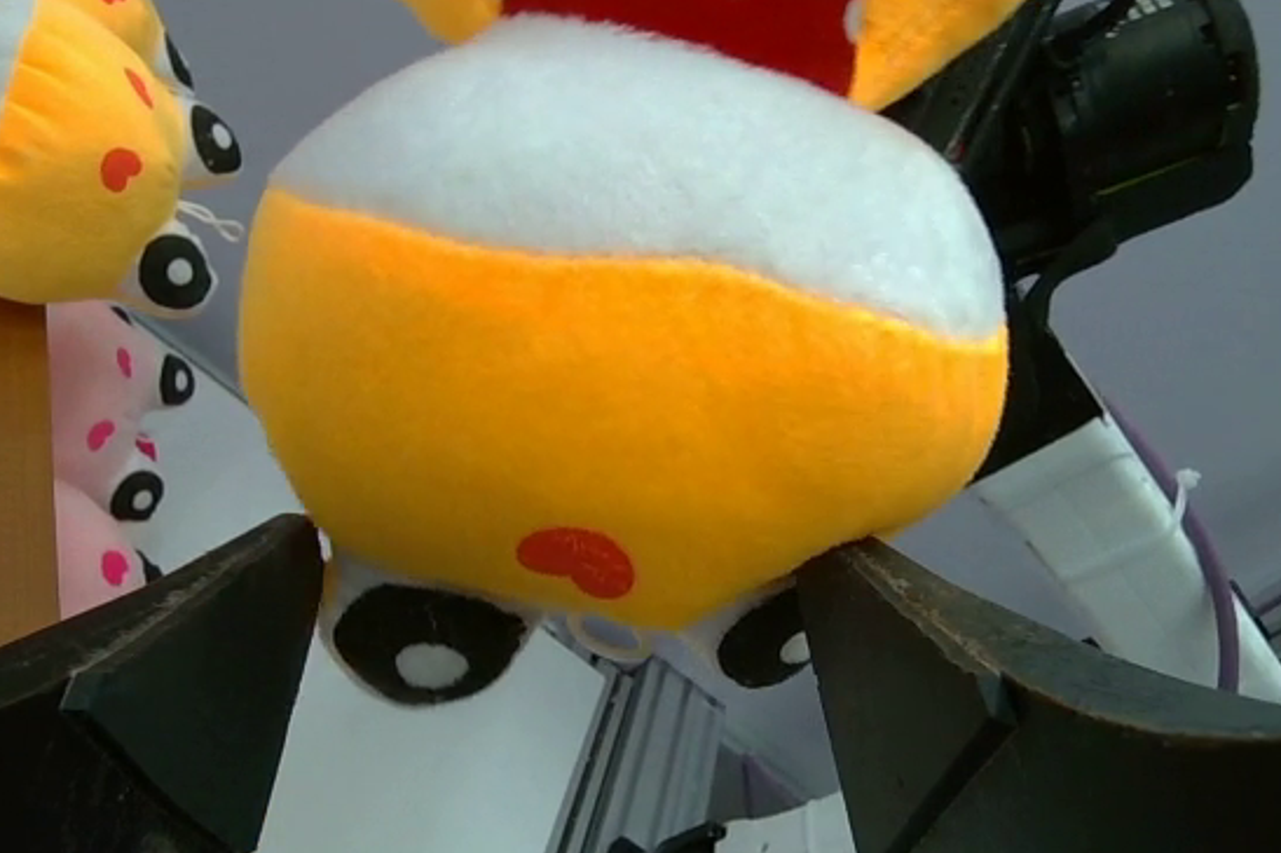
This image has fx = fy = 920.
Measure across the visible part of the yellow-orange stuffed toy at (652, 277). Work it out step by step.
Physical size ≈ 9.3 cm
Opposite edges: (247, 277), (1001, 277)
Size in the image = 1001 - 247 = 754 px
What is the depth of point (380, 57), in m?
0.679
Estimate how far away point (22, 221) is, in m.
0.302
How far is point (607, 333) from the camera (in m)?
0.101
